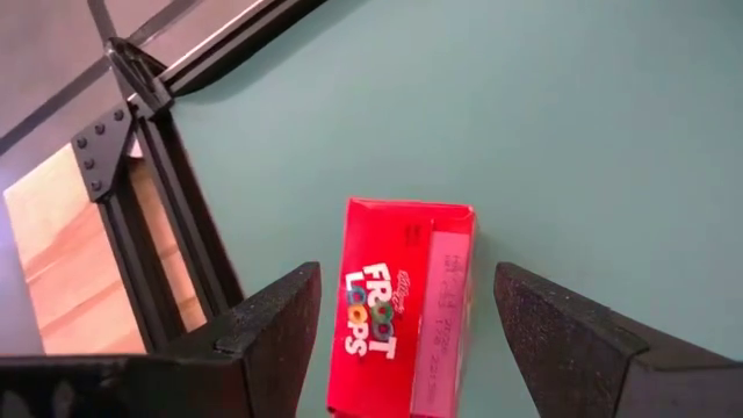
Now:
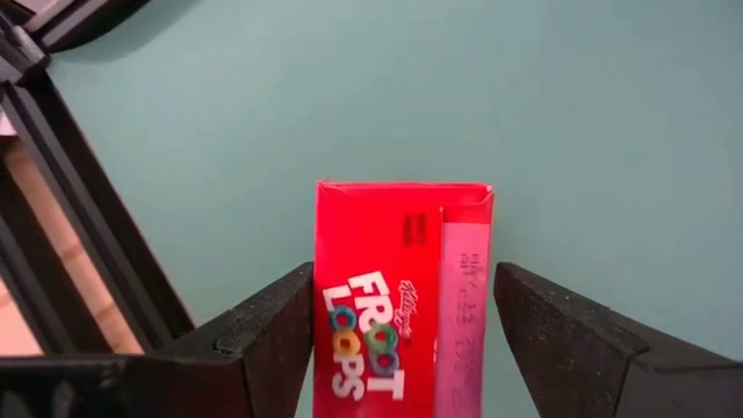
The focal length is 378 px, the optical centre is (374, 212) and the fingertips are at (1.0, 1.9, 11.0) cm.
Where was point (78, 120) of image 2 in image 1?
[186, 146]
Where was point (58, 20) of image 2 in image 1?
[183, 73]
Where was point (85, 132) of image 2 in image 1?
[190, 156]
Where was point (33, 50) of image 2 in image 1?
[163, 95]
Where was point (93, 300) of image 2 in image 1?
[179, 291]
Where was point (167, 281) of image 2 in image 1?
[235, 276]
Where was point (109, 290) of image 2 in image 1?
[193, 284]
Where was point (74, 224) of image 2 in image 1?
[174, 228]
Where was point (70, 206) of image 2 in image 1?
[172, 213]
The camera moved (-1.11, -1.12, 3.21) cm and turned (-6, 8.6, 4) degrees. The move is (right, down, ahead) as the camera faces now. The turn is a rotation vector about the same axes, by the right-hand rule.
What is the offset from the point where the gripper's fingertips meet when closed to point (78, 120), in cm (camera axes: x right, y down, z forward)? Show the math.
Same point in image 1: (186, 146)
Lens distortion: small, but there's too little parallax to triangulate reliably
Depth by eye ~ 22.5 cm
Right of the camera ~ -17.9 cm
Down from the camera ~ -5.6 cm
Offset = (right, down, depth) - fingertips = (-17.9, -5.6, 22.5) - (1.0, 1.9, 11.0) = (-18.9, -7.5, 11.5) cm
If I closed now, would that point be between the fingertips? no
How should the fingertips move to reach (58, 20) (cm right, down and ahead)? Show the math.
Same point in image 1: (183, 73)
Lens distortion: small
With the camera's turn undone = (183, 73) rotated by (6, -8.6, -4) degrees = (81, 27)
Parallax in x = 81 - 58 = 23 px
Pixels from centre = 81 - 374 = -293 px
Depth = (focal length * move right - pixels from centre * move ahead) / parallax = (378 * (-1.11) - (-293) * 3.21) / 23 = (-419.58 - (-940.53)) / 23 = 520.95 / 23 = 22.7 cm
Right of the camera ~ -19.3 cm
Down from the camera ~ -11.7 cm
Offset = (right, down, depth) - fingertips = (-19.3, -11.7, 22.7) - (1.0, 1.9, 11.0) = (-20.3, -13.6, 11.7) cm
If I closed now, would that point be between the fingertips? no
